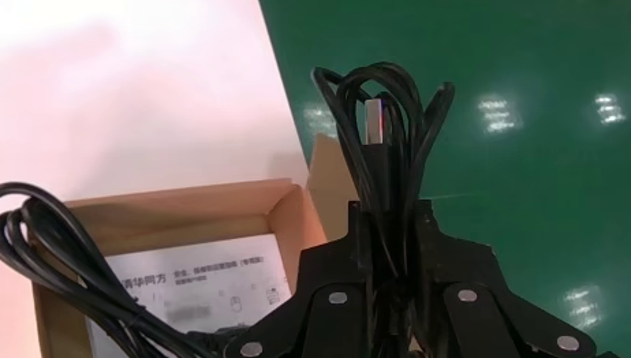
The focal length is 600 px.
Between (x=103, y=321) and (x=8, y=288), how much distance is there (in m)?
0.071

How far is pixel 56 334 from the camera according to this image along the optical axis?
1.188 feet

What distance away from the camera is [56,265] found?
14.14 inches

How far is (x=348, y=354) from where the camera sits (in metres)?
0.097

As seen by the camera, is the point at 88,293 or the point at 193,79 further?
the point at 193,79

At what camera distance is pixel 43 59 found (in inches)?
17.35

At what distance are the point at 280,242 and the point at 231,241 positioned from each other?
0.038 metres

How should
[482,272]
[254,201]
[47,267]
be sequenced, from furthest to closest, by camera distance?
[254,201] → [47,267] → [482,272]

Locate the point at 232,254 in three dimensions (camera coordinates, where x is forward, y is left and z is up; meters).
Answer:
(0.439, 0.060, -0.056)

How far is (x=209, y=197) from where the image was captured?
16.00 inches

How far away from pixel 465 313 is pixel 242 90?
1.429 ft

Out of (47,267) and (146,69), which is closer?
(47,267)

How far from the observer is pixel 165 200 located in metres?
0.386

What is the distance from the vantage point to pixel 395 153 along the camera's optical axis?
15.1cm

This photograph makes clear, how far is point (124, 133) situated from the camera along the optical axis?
0.447 m

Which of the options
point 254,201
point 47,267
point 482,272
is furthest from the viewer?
point 254,201

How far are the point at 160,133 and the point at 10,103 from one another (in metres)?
0.101

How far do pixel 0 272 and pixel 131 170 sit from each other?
0.111 m

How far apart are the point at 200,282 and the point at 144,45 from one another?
19.9 centimetres

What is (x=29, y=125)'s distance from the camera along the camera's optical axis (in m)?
0.415

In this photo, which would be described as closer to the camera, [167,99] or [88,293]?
[88,293]

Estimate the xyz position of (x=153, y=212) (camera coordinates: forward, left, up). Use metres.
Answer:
(0.393, 0.104, -0.022)

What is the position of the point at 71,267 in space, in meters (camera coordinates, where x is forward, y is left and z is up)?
(0.320, 0.128, -0.047)
